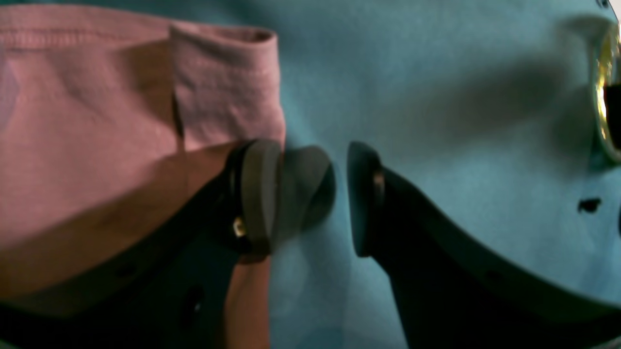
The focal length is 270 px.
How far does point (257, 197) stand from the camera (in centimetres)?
8.4

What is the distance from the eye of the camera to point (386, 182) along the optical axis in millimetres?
85

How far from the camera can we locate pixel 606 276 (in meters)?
0.186

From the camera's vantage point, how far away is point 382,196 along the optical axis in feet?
0.275

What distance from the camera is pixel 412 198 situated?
0.254 feet

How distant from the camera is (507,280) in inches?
2.03

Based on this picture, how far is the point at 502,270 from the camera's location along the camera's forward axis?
0.054 metres

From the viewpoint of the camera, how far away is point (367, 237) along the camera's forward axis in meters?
0.090

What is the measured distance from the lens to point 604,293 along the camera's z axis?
0.189m
